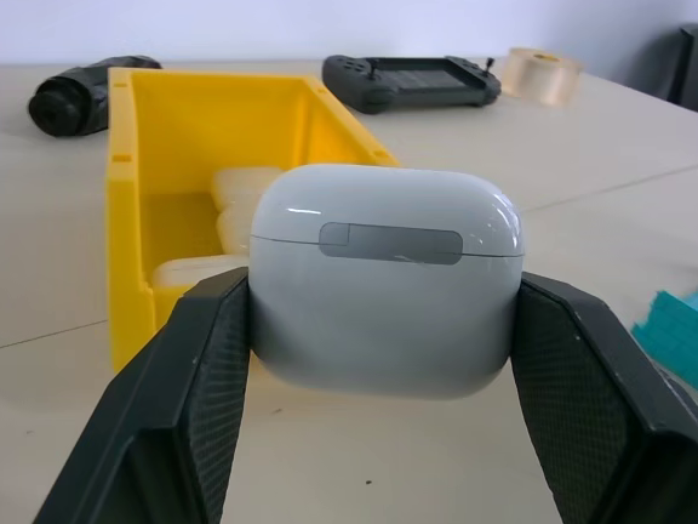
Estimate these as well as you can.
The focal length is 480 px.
The 3D distance between the case @ <385, 279> and the surface at <554, 80> comes to 0.73m.
The case @ <385, 279> sits 0.09m from the camera.
From the look of it, the surface at <554, 80> is 0.70m from the camera.
The depth of the surface at <659, 380> is 0.06m.
Looking through the camera, the surface at <358, 211> is about 0.08m away.
For the surface at <614, 391> versus the surface at <368, 369>, the deeper object is the surface at <368, 369>.
The camera is separated from the surface at <68, 79> by 0.38m.
